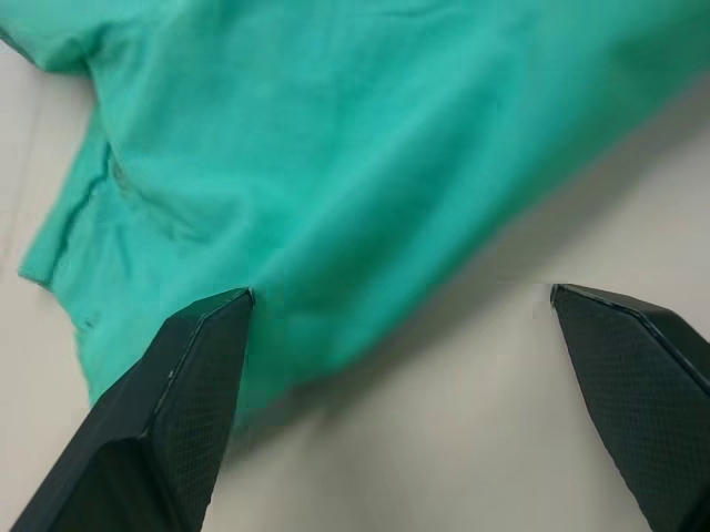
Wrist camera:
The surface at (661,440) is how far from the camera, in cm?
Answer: 6.7 centimetres.
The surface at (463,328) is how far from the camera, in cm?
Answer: 10.7 centimetres.
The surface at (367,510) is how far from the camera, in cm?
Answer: 10.8 centimetres.
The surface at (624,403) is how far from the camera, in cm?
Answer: 7.5 centimetres.
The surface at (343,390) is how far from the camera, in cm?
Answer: 12.1 centimetres.
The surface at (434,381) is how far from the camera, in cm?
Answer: 10.8 centimetres.
